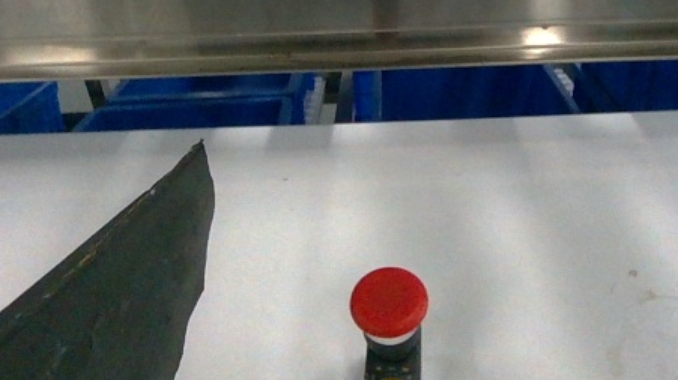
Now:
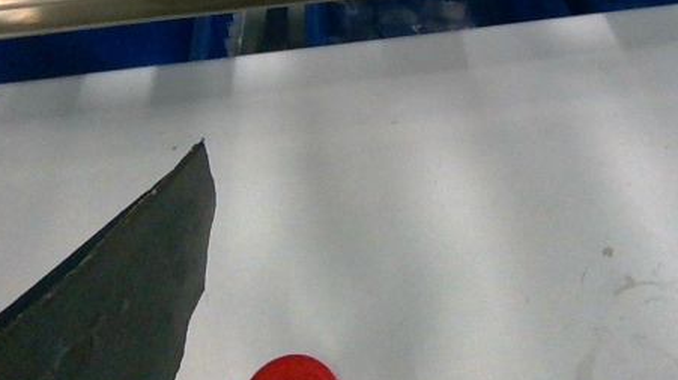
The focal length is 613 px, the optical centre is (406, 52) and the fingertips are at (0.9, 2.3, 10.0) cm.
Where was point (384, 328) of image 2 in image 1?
[448, 311]
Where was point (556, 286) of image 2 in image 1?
[590, 294]
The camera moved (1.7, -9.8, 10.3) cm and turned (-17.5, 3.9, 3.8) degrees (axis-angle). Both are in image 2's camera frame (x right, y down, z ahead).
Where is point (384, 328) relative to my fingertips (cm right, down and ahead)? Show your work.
Match in image 1: (448, 311)
Lens distortion: small
Corrected for the turn = (448, 311) rotated by (17.5, -3.9, -3.8) degrees = (414, 108)
Shift in y = 108 - 328 = -220 px
Pixels from centre = 108 - 52 = 56 px
Depth = (focal length * move down - pixels from centre * move ahead) / shift = (613 * (-9.8) - 56 * 10.3) / (-220) = (-6007.4 - 576.8) / (-220) = -6584.2 / (-220) = 29.9 cm
Right of the camera = (x - centre x) * depth / focal length = (384 - 406) * 29.9 / 613 = -1.1 cm
Down from the camera = (y - centre y) * depth / focal length = (328 - 52) * 29.9 / 613 = 13.5 cm
Offset = (right, down, depth) - fingertips = (-1.1, 13.5, 29.9) - (0.9, 2.3, 10.0) = (-2.0, 11.2, 19.9) cm
Would closing now pinch that exact spot? no
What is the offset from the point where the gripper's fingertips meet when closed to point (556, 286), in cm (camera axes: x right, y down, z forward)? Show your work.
Match in image 1: (590, 294)
Lens distortion: small
Corrected for the turn = (590, 294) rotated by (17.5, -3.9, -3.8) degrees = (543, 83)
Shift in y = 83 - 286 = -203 px
Pixels from centre = 83 - 52 = 31 px
Depth = (focal length * move down - pixels from centre * move ahead) / shift = (613 * (-9.8) - 31 * 10.3) / (-203) = (-6007.4 - 319.3) / (-203) = -6326.7 / (-203) = 31.2 cm
Right of the camera = (x - centre x) * depth / focal length = (556 - 406) * 31.2 / 613 = 7.6 cm
Down from the camera = (y - centre y) * depth / focal length = (286 - 52) * 31.2 / 613 = 11.9 cm
Offset = (right, down, depth) - fingertips = (7.6, 11.9, 31.2) - (0.9, 2.3, 10.0) = (6.7, 9.6, 21.2) cm
Would closing now pinch that exact spot? no
